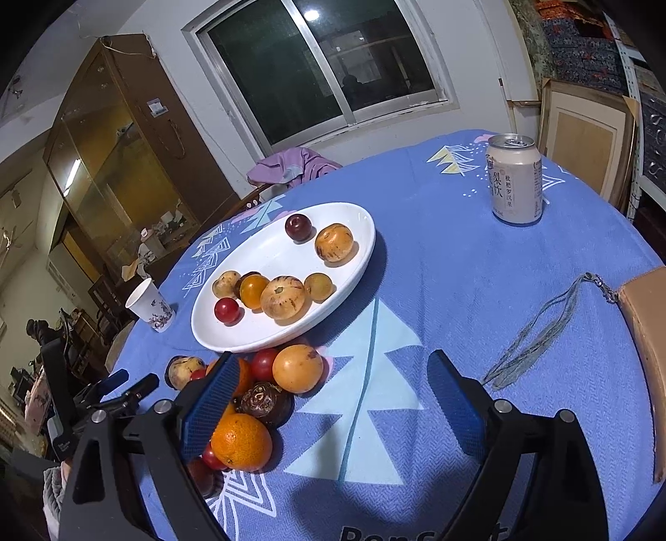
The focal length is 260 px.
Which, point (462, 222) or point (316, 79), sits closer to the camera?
point (462, 222)

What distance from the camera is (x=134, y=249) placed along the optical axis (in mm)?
1458

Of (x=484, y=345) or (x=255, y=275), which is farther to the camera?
(x=255, y=275)

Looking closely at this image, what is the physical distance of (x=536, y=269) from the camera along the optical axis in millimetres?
179

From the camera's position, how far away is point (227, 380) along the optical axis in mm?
98

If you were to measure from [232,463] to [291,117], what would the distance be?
1595 mm

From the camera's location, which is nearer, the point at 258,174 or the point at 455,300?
the point at 455,300

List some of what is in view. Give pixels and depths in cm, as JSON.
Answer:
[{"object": "orange", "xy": [242, 442], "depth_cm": 14.1}, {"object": "drink can", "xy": [515, 184], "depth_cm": 19.4}]

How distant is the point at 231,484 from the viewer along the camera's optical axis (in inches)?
5.94

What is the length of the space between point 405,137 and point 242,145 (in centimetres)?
91.0

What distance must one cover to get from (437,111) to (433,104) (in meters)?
0.059

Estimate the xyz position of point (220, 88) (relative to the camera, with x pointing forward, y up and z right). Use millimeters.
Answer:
(1048, 1135, -662)

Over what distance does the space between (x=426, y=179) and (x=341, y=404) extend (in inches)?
13.92

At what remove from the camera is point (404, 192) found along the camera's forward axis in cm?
36.9

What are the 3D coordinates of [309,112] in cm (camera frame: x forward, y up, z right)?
(123.6, 99.2, -14.3)

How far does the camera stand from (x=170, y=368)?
234 millimetres

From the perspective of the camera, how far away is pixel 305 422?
0.178 m

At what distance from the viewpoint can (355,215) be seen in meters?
0.316
